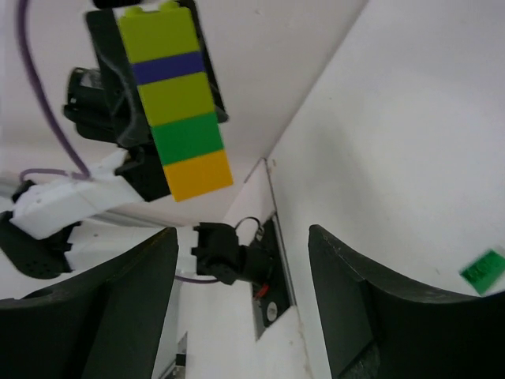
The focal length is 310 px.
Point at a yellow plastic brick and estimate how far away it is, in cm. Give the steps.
Pixel: (163, 33)
Edge pixels: (122, 37), (192, 23)
Apparent size = sqrt((192 - 122)^2 + (37 - 23)^2) = 71 px
Real size: about 3.1 cm
Depth = focal length * real size / apparent size = 310 * 3.1 / 71 = 13.5 cm
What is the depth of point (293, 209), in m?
0.57
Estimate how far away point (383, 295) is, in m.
0.07
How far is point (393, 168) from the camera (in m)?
0.38
